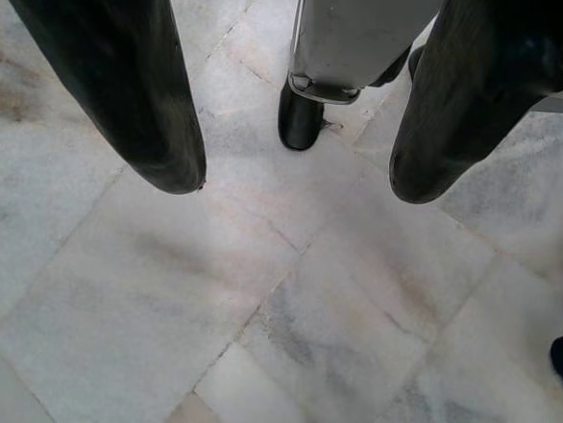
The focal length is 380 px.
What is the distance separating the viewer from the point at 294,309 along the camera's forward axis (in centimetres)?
63.6

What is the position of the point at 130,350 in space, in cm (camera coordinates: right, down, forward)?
(-25.4, 23.3, 63.9)

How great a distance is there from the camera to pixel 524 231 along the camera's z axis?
634 mm

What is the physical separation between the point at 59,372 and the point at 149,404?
16.1cm

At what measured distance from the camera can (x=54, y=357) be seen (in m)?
0.642

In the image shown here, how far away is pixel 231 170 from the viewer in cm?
63.0

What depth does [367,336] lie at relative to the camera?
2.093ft

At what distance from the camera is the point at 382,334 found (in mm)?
638

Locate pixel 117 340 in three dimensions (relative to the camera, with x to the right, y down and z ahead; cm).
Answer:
(-27.5, 21.7, 63.9)

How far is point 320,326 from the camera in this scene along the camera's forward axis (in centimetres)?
63.7

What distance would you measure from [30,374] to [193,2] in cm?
67.3

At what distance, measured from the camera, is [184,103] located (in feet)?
0.268

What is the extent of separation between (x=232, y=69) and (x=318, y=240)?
0.310 meters

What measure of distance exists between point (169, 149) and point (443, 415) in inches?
29.08
